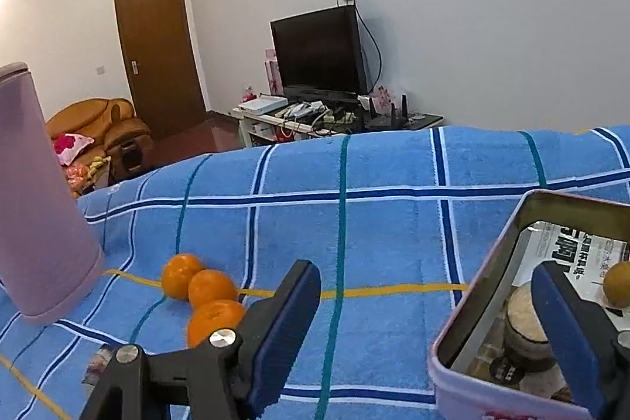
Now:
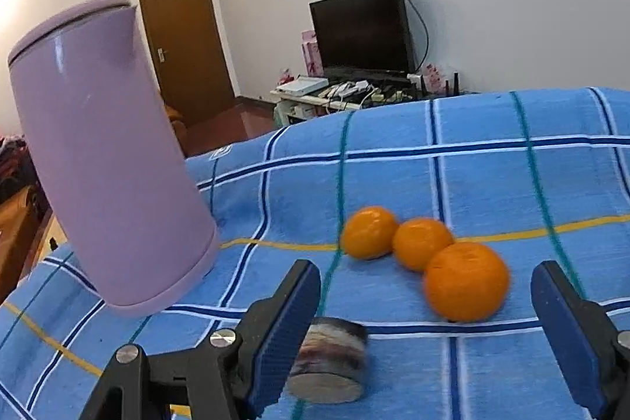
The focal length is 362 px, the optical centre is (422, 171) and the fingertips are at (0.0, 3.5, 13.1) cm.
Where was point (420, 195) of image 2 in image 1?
[236, 244]
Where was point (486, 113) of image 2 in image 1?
[310, 161]
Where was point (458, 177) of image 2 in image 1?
[269, 229]
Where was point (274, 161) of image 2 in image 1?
[142, 201]
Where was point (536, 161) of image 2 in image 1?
[346, 215]
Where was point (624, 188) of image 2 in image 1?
[446, 250]
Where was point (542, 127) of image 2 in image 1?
[361, 177]
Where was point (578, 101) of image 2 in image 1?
[411, 146]
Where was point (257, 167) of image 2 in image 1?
[131, 206]
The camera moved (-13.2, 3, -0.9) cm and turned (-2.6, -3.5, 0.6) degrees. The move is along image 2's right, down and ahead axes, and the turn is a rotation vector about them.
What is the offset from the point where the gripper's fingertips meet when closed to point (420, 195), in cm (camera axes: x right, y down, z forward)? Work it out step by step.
Match in image 1: (236, 244)
Lens distortion: too large to triangulate
Depth ≈ 27.9 cm
Right of the camera = (x - centre x) * depth / focal length = (420 - 422) * 27.9 / 362 = -0.2 cm
Down from the camera = (y - centre y) * depth / focal length = (195 - 171) * 27.9 / 362 = 1.8 cm
Offset = (right, down, depth) - fingertips = (-0.2, 1.8, 27.9) - (0.0, 3.5, 13.1) = (-0.2, -1.7, 14.8) cm
Is that point where the fingertips would close? no
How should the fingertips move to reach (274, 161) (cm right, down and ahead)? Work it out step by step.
Match in image 1: (142, 201)
Lens distortion: too large to triangulate
Depth ≈ 30.9 cm
Right of the camera ≈ -13.4 cm
Down from the camera ≈ -0.9 cm
Offset = (right, down, depth) - fingertips = (-13.4, -0.9, 30.9) - (0.0, 3.5, 13.1) = (-13.4, -4.4, 17.8) cm
Is that point where the fingertips would close? no
